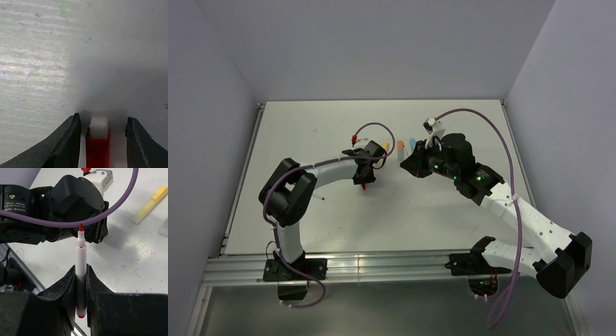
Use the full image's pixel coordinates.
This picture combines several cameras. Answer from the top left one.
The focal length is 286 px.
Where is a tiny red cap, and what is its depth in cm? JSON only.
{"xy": [97, 156], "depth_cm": 14.7}
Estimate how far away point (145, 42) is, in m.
0.138
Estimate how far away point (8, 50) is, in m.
0.141
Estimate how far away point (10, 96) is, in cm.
14.9
